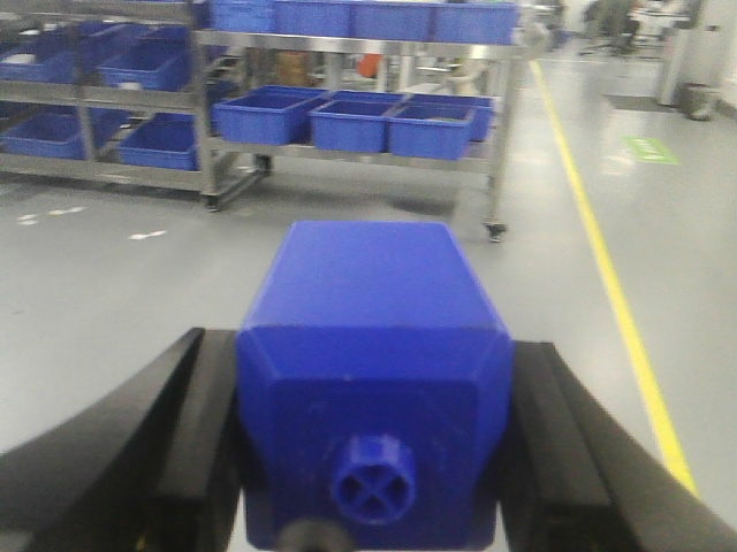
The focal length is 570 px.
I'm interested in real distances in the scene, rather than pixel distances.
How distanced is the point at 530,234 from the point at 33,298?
6.742 ft

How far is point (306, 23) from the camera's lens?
2.462m

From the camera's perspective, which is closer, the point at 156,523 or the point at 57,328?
the point at 156,523

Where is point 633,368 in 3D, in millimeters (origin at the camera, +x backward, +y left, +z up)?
(-1771, -861, -364)

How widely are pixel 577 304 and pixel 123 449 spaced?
87.15 inches

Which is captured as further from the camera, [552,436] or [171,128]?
[171,128]

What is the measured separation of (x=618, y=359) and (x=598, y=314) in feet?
0.853

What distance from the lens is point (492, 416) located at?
89 mm

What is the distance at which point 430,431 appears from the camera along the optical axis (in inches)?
3.37

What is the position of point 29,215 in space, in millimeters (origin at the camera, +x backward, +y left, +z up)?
(-2646, 1485, 160)

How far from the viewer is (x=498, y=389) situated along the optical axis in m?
0.089

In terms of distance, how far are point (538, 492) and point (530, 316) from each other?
2.049 metres

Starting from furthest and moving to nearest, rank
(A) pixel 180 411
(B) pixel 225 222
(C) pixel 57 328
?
(B) pixel 225 222
(C) pixel 57 328
(A) pixel 180 411

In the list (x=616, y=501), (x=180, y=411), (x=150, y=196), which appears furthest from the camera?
(x=150, y=196)

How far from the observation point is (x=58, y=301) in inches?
77.22

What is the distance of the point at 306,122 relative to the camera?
2.780 meters

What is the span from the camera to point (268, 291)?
102 mm

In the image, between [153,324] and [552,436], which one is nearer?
[552,436]

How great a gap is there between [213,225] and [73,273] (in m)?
0.649

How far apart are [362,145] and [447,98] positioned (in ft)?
2.300

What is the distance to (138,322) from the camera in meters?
1.876

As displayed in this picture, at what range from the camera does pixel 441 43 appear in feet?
7.723

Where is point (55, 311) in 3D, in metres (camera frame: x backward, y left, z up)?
(-1.907, 0.983, -0.201)
